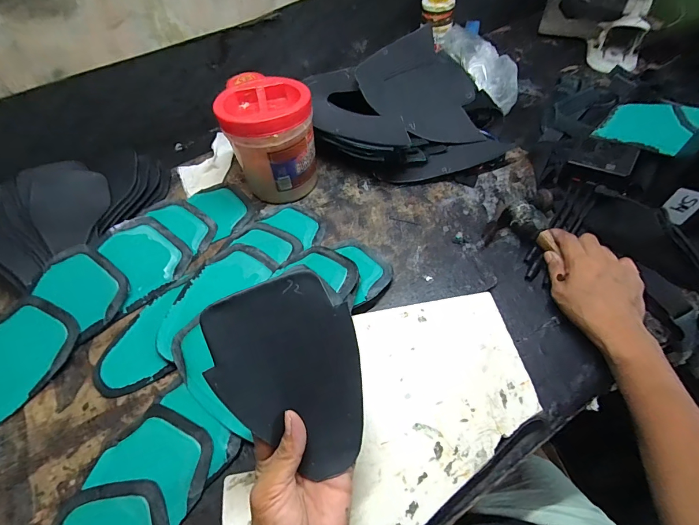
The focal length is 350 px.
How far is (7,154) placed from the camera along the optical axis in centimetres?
50.8

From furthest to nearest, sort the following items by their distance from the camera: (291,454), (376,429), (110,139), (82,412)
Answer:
(110,139), (82,412), (376,429), (291,454)

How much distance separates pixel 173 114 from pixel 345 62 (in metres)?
0.330

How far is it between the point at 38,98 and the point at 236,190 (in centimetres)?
28.7

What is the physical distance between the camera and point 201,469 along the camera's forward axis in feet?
1.083

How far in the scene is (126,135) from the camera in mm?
577

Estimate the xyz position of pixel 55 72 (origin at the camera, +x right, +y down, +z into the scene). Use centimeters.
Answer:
(-40.0, -25.8, 47.9)

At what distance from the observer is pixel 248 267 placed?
0.447 metres

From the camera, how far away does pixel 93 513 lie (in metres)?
0.316

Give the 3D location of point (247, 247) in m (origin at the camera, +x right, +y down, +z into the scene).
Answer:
(-0.136, -0.020, 0.469)

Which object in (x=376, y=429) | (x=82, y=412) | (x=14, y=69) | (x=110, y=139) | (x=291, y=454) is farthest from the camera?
(x=110, y=139)

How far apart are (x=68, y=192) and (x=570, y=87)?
0.764 meters

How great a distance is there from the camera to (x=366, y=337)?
381 mm

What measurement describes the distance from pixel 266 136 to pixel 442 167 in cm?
26.0

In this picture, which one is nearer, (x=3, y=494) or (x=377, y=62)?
(x=3, y=494)

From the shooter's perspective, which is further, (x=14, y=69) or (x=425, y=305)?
(x=14, y=69)

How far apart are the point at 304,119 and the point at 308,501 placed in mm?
401

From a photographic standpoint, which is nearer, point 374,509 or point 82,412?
point 374,509

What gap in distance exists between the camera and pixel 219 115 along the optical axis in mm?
433

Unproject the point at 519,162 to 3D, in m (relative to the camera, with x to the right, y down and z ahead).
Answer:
(0.264, -0.156, 0.547)

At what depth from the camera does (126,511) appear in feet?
1.029

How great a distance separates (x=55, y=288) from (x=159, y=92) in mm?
332

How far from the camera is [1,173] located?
515mm
